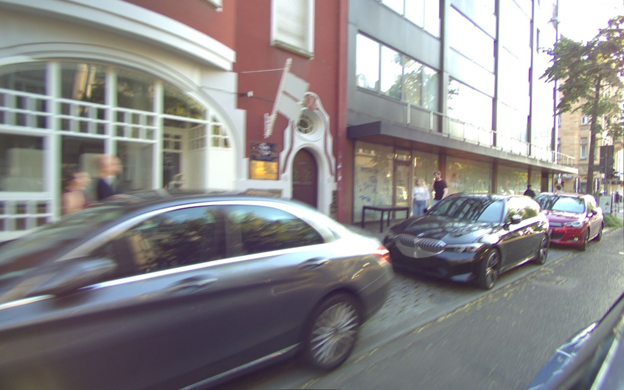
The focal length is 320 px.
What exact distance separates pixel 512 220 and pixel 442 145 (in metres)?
6.48

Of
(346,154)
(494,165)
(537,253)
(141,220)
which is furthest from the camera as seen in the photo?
(494,165)

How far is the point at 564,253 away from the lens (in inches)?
319

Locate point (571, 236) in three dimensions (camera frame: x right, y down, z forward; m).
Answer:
(6.95, 1.15, 8.52)

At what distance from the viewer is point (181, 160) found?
26.4 ft

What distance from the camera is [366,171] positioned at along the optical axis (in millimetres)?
10801

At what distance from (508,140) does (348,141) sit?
13.9 metres

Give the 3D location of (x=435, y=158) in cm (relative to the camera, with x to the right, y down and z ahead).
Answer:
(543, -136, 1371)

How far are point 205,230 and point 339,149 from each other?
21.7ft

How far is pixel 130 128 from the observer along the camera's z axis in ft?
20.2

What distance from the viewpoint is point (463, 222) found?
5556 millimetres

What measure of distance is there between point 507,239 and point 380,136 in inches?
203

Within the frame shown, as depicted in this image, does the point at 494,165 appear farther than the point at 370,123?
Yes

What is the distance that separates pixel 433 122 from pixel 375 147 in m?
2.21

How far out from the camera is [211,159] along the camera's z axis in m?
7.23

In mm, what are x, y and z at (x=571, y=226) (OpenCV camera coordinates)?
(6958, 903, 8516)

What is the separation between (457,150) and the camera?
13243 millimetres

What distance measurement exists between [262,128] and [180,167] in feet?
7.31

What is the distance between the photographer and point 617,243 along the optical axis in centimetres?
986

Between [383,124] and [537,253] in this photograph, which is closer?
[537,253]

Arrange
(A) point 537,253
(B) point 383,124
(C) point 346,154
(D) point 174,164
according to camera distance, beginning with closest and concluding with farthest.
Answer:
(A) point 537,253, (D) point 174,164, (B) point 383,124, (C) point 346,154

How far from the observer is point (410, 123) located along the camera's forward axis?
33.8 ft
